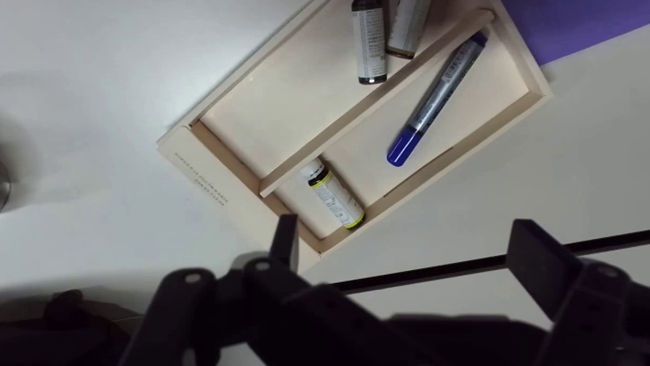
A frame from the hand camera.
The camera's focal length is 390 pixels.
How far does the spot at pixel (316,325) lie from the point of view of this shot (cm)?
8.5 cm
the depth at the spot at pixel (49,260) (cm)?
41.5 cm
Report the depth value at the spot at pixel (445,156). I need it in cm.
36.0 cm
